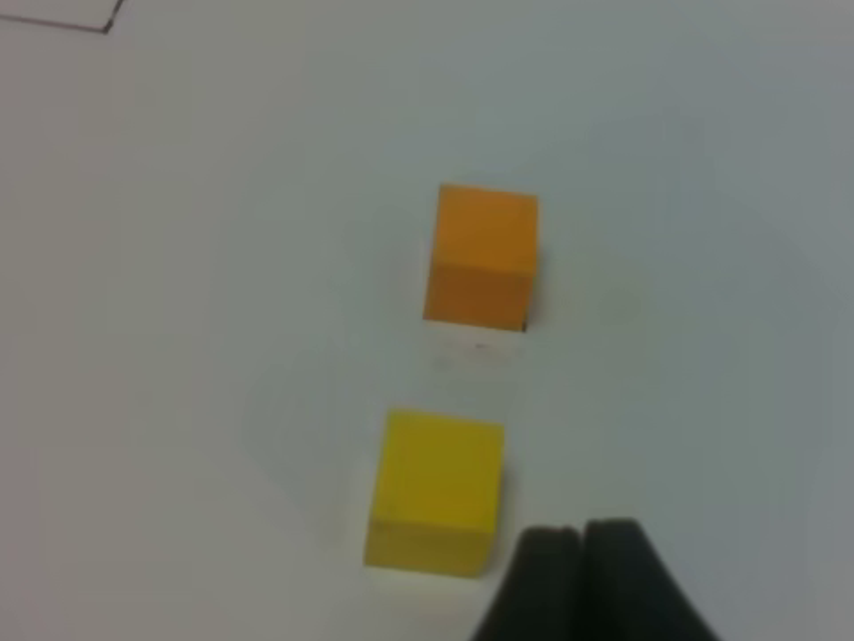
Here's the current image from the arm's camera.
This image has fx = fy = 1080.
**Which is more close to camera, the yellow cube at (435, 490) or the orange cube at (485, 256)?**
yellow cube

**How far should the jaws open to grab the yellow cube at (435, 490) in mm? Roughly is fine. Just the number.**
42

